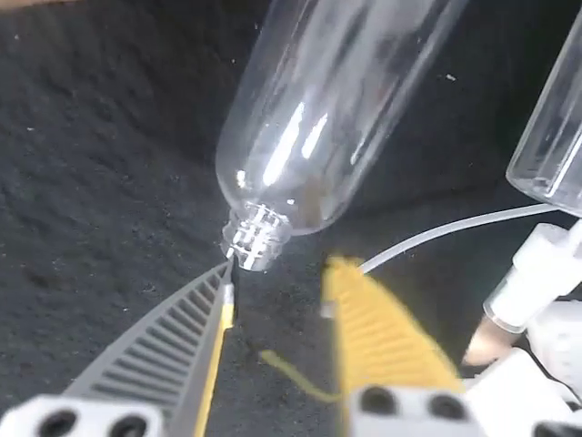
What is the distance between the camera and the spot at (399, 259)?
16.5 cm
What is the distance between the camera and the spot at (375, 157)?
14.5 cm
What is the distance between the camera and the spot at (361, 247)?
16.2 cm
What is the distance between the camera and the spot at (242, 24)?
12.9 cm
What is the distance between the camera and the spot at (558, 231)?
15.7 cm
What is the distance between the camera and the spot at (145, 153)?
14.5 cm
